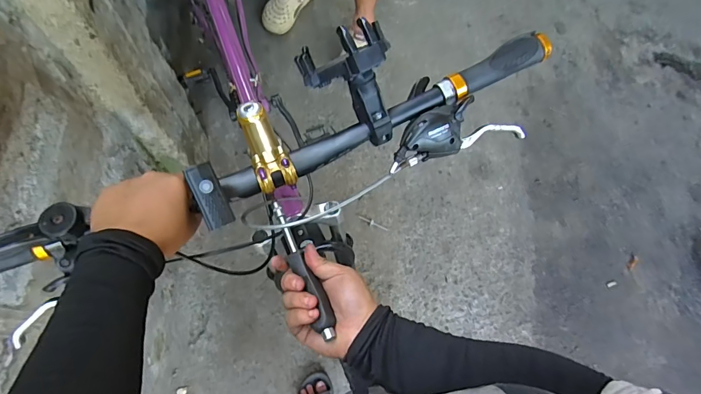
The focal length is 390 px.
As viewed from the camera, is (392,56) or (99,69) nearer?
(99,69)

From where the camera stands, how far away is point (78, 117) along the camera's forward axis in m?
0.776

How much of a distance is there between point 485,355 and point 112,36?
0.850 metres

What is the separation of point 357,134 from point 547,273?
117.0 centimetres

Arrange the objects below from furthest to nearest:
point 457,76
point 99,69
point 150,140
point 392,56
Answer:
point 392,56
point 150,140
point 99,69
point 457,76

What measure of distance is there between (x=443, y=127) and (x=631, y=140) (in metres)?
1.510

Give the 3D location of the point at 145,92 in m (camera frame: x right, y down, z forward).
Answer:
(-0.472, -0.241, 0.907)

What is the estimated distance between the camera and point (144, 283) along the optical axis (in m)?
0.329

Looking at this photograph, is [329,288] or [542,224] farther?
[542,224]

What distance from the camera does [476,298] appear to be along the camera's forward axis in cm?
131.6

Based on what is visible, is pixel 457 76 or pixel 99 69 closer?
pixel 457 76

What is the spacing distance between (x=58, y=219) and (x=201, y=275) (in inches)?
37.87

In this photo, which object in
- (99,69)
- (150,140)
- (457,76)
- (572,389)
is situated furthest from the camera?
(150,140)

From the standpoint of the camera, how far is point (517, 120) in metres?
1.582

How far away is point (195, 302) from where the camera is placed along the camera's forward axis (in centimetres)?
126.2

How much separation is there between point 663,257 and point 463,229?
694mm

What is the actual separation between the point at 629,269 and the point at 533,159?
49.6 cm

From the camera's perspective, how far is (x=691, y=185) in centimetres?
146.7

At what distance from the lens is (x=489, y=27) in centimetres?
174.8

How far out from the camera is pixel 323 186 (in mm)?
1409

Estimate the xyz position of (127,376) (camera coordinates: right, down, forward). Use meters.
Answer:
(-0.160, 0.129, 0.284)

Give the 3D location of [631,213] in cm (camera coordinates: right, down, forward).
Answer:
(101.5, 5.8, 142.7)

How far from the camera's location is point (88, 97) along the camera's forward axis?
0.811m
